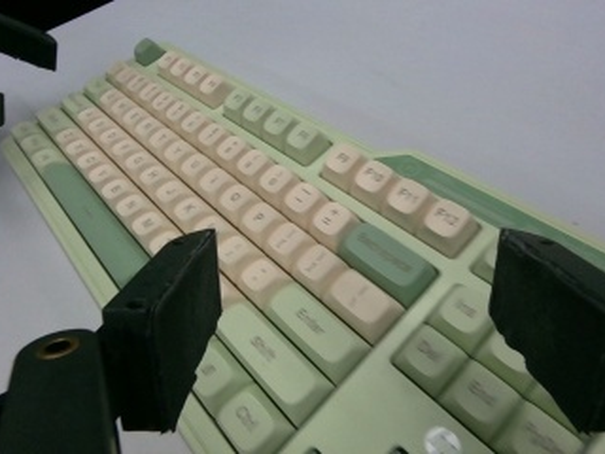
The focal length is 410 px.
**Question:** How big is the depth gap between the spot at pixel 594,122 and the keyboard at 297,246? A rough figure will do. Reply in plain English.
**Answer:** The gap is 53 mm.

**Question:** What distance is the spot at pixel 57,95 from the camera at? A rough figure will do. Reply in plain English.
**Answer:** Depth: 370 mm.

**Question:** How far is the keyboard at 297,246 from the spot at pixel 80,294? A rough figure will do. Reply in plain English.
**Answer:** About 126 mm.

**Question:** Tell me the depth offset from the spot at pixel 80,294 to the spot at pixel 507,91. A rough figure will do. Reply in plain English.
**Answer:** By about 37 mm.

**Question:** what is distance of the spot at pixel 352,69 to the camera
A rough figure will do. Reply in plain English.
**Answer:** 305 mm, roughly.

